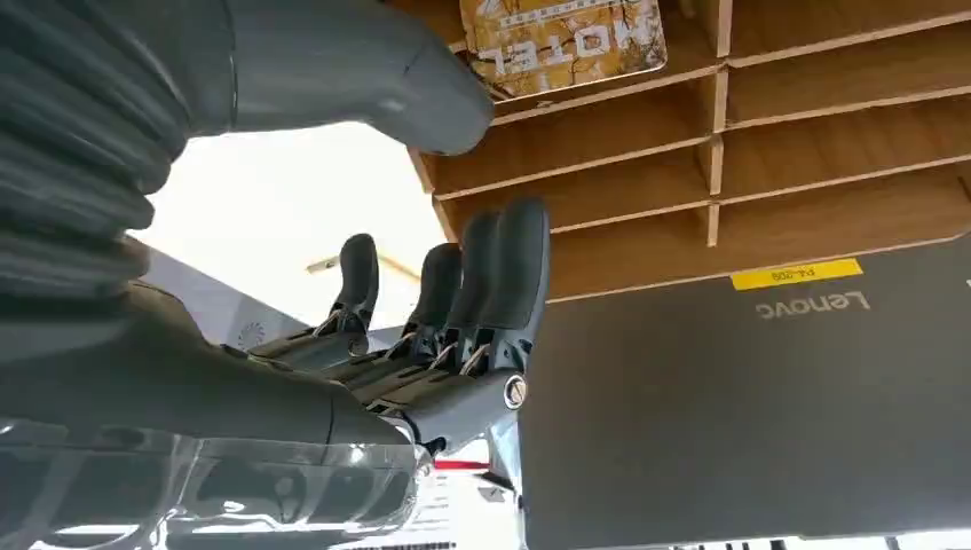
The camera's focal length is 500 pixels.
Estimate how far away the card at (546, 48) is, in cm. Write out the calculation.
Physical span ≈ 5.6 cm
Opposite edges: (467, 48), (665, 48)
Span in pixels = 665 - 467 = 198 px
Depth = focal length * physical span / span in pixels = 500 * 5.6 / 198 = 14.1 cm
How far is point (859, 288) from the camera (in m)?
0.289
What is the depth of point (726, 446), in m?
0.258
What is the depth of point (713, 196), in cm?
18.5
